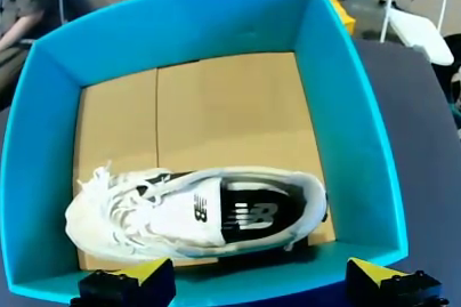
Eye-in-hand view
The real width of the white shoe is roughly 7.6 centimeters.
Along the camera's viewing axis, the white shoe is 18.2 centimeters out.
